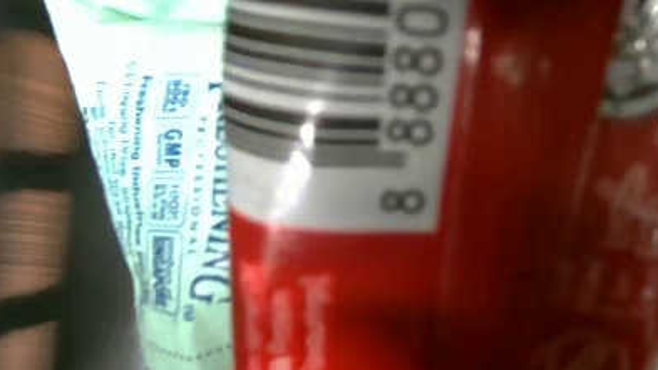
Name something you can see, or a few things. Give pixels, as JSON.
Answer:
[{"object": "red packet", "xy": [580, 176]}, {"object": "white barcode panel", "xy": [327, 24]}]

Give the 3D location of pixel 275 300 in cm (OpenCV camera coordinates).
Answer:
(-0.5, 1.1, 5.3)

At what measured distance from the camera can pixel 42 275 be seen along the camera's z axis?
152 millimetres

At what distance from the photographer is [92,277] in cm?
16.0

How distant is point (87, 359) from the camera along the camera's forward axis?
0.165 meters

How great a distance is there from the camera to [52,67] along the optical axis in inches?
5.38

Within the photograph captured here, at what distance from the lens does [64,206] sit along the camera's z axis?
0.499ft

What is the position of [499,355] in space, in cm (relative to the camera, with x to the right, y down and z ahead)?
(1.8, 1.7, 5.5)

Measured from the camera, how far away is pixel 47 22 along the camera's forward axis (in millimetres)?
132

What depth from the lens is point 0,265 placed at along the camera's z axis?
0.459 feet

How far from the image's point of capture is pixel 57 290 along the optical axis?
0.158m
